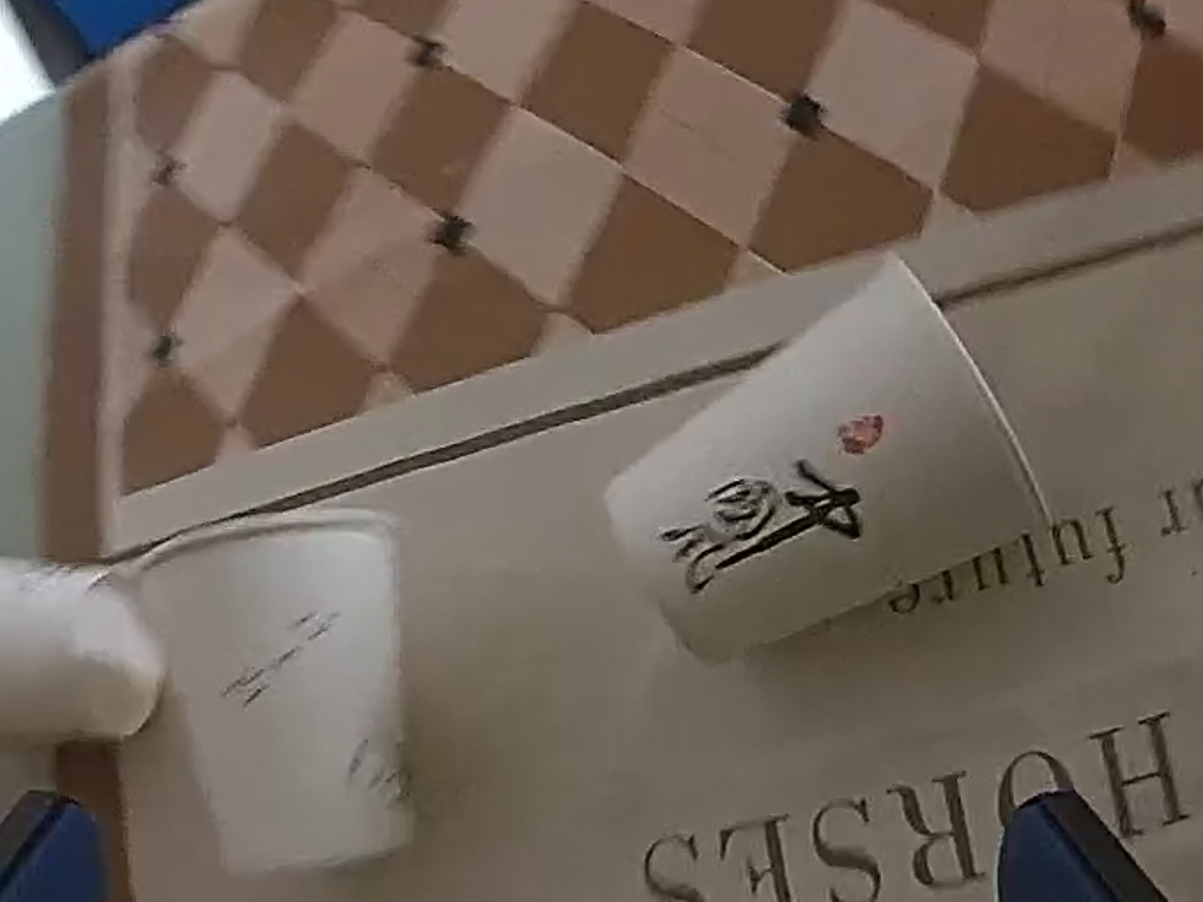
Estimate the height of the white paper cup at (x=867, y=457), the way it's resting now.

0.071 metres.

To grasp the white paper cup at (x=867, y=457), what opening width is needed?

0.057 metres.

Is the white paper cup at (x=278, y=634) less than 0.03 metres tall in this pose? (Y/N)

N.

